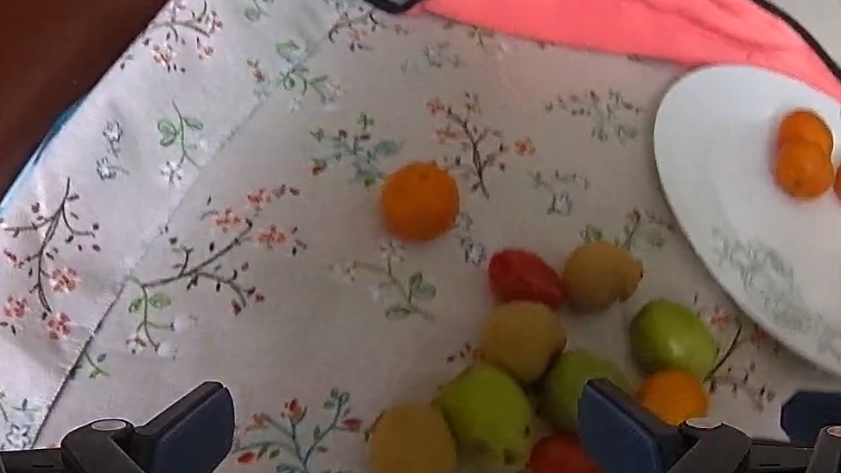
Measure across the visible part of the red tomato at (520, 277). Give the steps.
Real size ≈ 2.7 cm
Endpoints: (488, 274), (562, 281)
Size in pixels = √((562 − 488)² + (281 − 274)²) = 74 px
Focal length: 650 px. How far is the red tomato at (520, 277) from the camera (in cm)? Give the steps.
Distance = focal length × real size / size in pixels = 650 × 2.7 / 74 = 23.7 cm
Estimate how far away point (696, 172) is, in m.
0.28
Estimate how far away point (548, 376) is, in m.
0.20
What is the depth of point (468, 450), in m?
0.19
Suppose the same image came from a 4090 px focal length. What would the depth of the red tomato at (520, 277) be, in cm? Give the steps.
Distance = focal length × real size / size in pixels = 4090 × 2.7 / 74 = 149.2 cm
